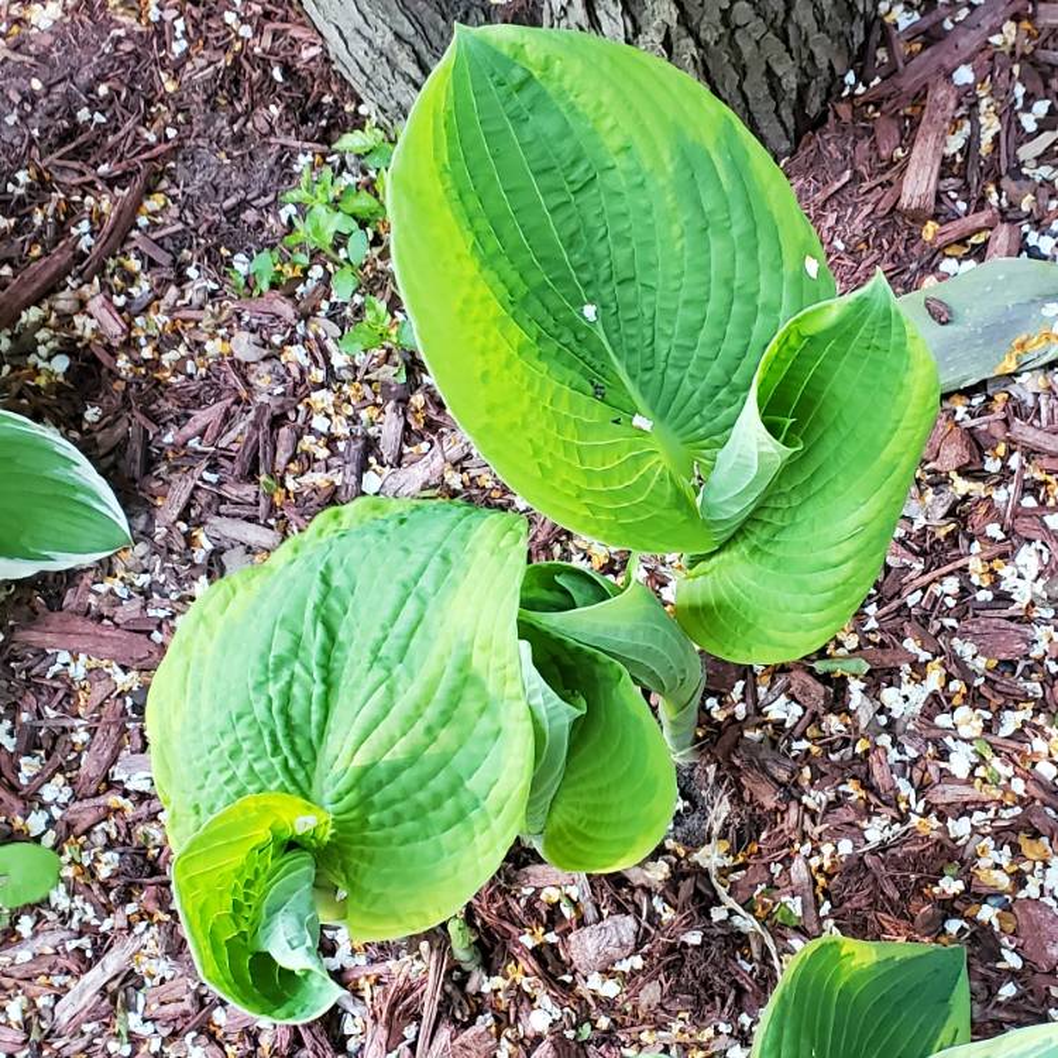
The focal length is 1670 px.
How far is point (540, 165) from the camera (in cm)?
50.6
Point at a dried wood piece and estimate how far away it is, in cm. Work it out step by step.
Pixel: (89, 639)
Endpoints: (16, 628), (160, 653)
Span in pixels = √((160 − 16)² + (653 − 628)²) = 146 px
True span ≈ 7.0 cm
Depth = focal length × true span / span in pixels = 1670 × 7.0 / 146 = 80.1 cm
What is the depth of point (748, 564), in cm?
55.4
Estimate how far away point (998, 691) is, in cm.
70.5
